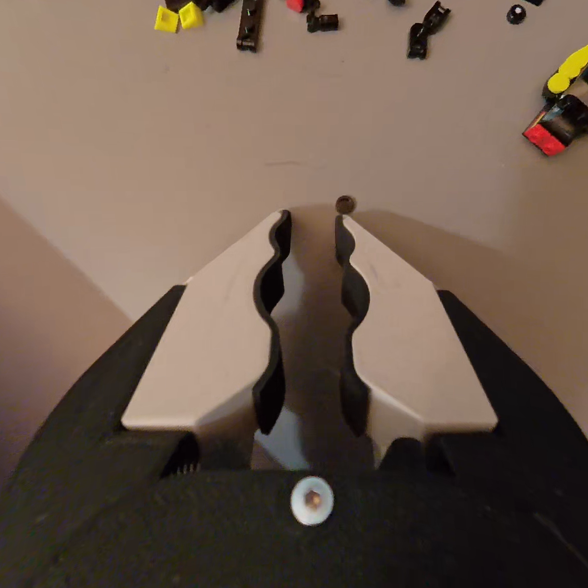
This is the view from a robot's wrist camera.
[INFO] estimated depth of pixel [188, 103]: 6 inches.
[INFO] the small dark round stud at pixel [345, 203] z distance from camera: 6 inches.
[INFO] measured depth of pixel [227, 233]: 6 inches.
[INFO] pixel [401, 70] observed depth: 6 inches.
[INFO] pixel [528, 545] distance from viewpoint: 2 inches.
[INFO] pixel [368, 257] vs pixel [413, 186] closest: Pixel [368, 257].
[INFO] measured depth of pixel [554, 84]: 5 inches.
